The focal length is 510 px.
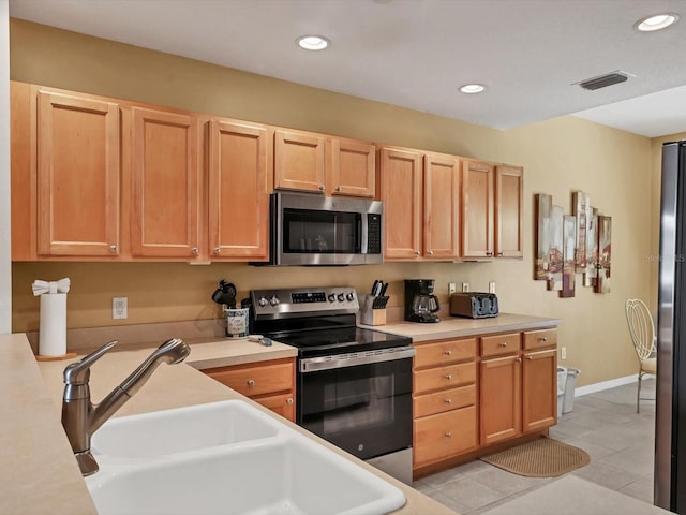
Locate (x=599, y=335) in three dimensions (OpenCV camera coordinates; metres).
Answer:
(2.80, 0.85, 5.59)

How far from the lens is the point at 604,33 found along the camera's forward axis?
103 inches

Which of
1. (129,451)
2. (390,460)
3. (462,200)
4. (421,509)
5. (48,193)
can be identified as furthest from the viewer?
(462,200)

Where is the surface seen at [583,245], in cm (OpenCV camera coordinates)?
(252, -13, 538)

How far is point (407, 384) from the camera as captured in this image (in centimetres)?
320

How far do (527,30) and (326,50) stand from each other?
3.50ft

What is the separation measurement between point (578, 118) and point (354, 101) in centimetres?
288

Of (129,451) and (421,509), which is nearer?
(421,509)

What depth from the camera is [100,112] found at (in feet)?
8.07

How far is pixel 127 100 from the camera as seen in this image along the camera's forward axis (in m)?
2.74

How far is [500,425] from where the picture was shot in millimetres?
3715

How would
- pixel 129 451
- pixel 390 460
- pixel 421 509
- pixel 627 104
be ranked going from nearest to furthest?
pixel 421 509, pixel 129 451, pixel 390 460, pixel 627 104

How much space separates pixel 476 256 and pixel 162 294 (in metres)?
2.34

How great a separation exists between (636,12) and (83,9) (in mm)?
2590

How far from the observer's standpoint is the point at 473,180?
3.99 metres

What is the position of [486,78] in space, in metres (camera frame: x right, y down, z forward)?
(0.92, -1.15, 3.29)

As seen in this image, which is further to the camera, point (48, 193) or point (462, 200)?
point (462, 200)

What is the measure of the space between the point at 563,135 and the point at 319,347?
12.2ft

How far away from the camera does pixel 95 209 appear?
2443mm

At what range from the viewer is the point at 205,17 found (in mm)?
2488

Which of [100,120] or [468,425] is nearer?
[100,120]

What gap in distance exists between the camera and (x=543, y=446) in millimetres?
3916

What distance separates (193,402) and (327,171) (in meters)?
1.89
